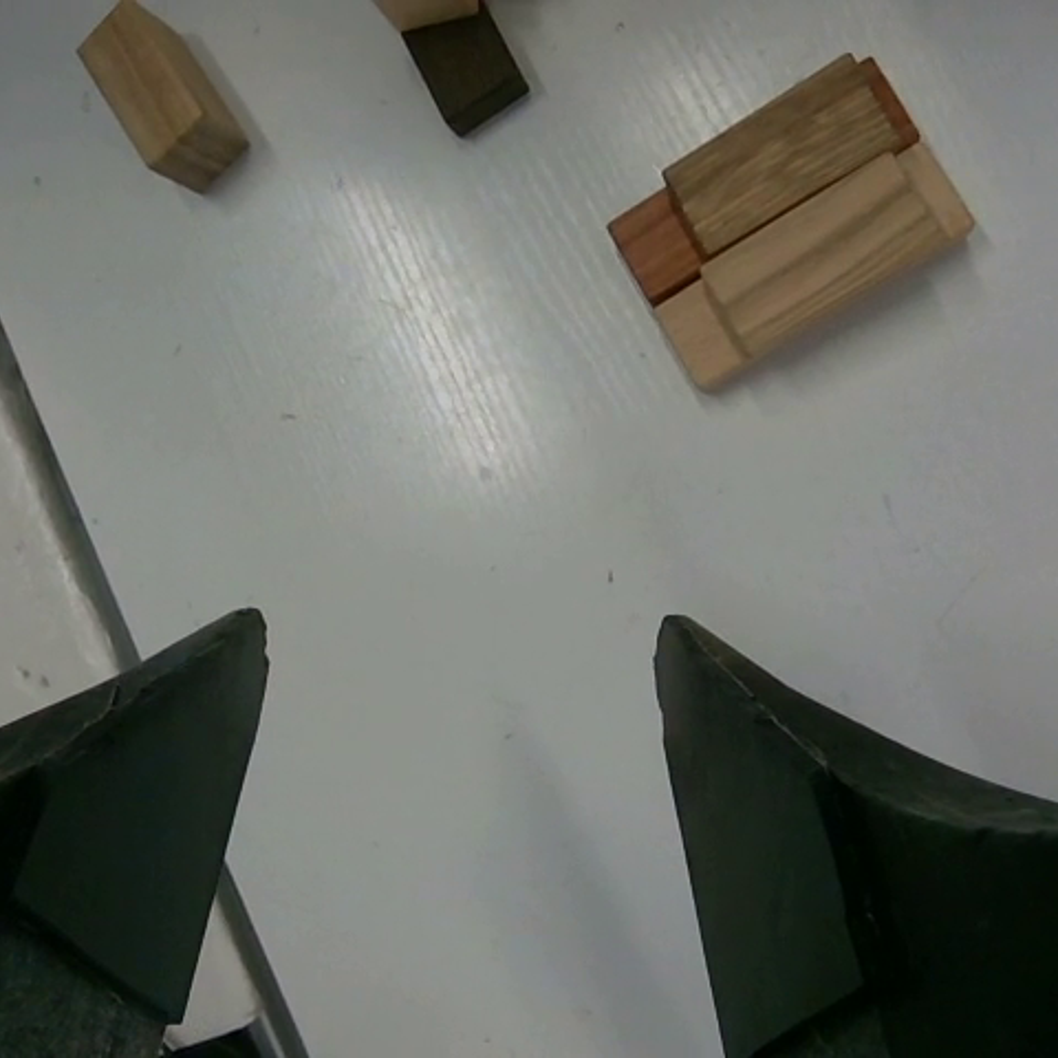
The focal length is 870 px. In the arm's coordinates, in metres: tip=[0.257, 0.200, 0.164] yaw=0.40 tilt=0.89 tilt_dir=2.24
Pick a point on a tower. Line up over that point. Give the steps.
Tower: at (792, 217)
Going straight down, the gripper lands at: (622, 567)
Gap right in the picture ≈ 0.053 m
Gap up in the picture ≈ 0.103 m
Picture right, in the arm's axes = (cos(yaw), sin(yaw)) = (cos(0.40), sin(0.40)) = (0.921, 0.389)
Picture up, in the arm's axes = (-sin(yaw), cos(yaw)) = (-0.389, 0.921)
Move = gap right * picture right + gap up * picture up = 0.053 * (0.921, 0.389) + 0.103 * (-0.389, 0.921) = (0.009, 0.115) m
Target = tip + move = (0.257, 0.200) + (0.009, 0.115) = (0.266, 0.315) m
Length of the move = sqrt(0.009^2 + 0.115^2) = 0.115 m
Already lined up (within 0.02 m)? 0.115 >= 0.02, so no
